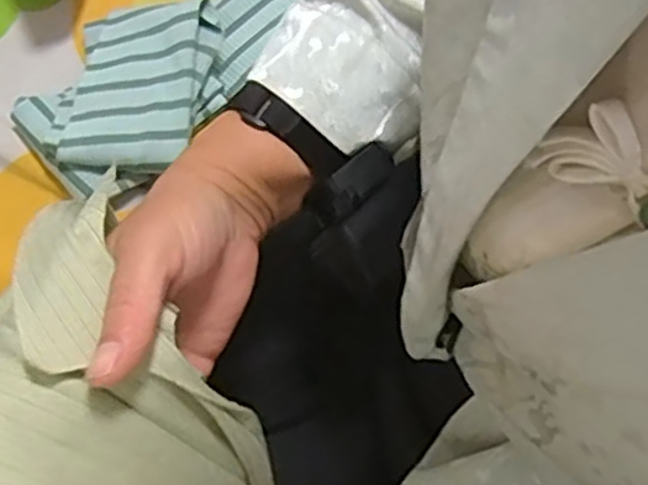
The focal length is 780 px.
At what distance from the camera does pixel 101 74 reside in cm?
59.0

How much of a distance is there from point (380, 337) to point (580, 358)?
188 millimetres

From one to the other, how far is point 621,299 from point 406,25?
0.175m

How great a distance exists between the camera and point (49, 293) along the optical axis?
11.38 inches

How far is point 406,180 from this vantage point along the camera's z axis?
1.175ft

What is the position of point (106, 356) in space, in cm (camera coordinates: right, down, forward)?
(-7.5, 3.8, 26.8)

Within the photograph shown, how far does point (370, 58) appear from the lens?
0.350 m

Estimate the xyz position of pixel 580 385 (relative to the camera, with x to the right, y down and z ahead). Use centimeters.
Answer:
(7.5, 4.1, 25.5)

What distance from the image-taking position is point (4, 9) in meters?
0.649

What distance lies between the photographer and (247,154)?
34.3 cm

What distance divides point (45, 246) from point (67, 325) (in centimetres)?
4.0

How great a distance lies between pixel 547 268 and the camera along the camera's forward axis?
0.849ft

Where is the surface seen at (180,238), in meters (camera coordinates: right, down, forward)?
(-0.056, -0.002, 0.299)

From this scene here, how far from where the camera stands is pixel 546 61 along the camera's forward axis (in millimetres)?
241

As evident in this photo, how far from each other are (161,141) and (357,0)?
25.4 cm

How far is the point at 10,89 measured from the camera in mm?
619
